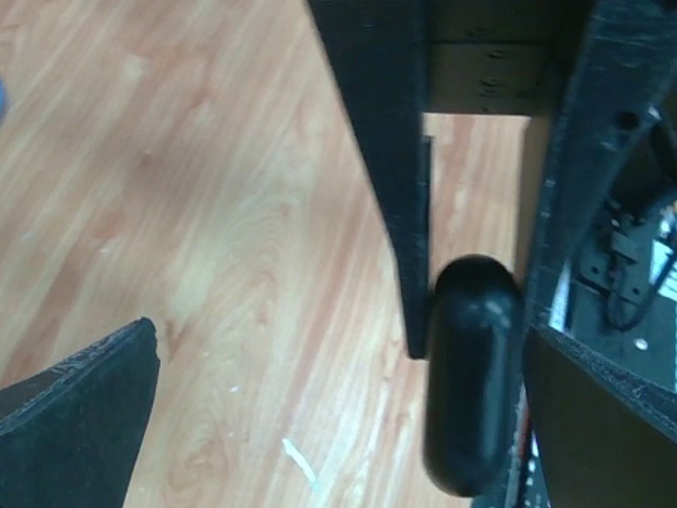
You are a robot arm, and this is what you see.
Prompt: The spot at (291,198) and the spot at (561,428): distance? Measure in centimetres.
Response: That's roughly 31 cm.

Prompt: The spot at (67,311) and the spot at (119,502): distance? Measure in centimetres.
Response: That's roughly 24 cm.

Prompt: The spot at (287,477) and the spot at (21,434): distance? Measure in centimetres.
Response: That's roughly 29 cm.

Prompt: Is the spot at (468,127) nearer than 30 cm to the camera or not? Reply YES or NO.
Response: NO

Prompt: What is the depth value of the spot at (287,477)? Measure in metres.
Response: Somewhere near 0.35 m.

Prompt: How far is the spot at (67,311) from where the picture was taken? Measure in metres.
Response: Roughly 0.34 m.

